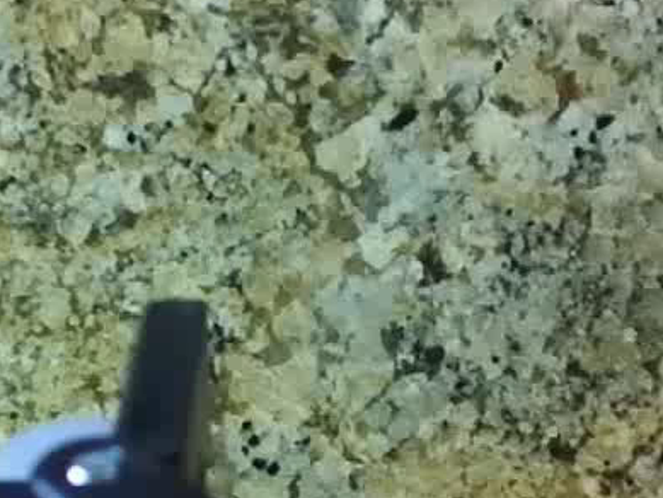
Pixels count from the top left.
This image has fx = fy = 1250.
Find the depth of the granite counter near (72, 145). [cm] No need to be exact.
43
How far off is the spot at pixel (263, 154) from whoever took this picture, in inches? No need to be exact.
17
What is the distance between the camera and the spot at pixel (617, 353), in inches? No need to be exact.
18
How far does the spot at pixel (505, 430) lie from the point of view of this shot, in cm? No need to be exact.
46
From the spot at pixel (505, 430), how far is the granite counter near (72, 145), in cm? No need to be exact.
19
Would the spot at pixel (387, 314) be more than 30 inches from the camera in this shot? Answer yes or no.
No.
